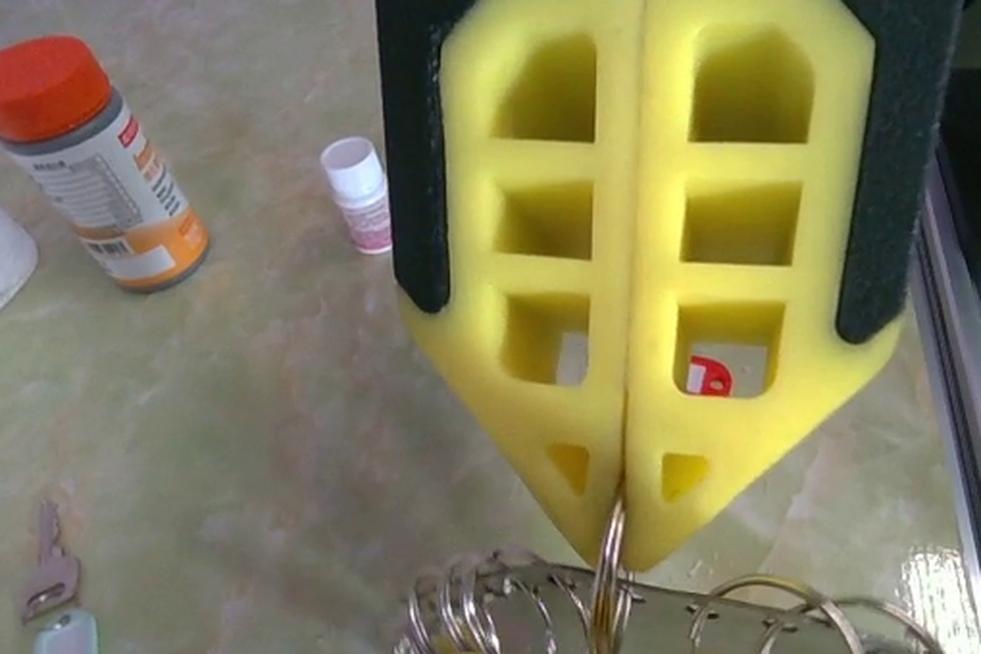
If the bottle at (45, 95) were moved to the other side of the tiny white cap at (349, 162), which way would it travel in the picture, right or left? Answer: right
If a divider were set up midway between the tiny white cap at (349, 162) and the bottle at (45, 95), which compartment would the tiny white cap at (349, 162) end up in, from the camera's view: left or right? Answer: right
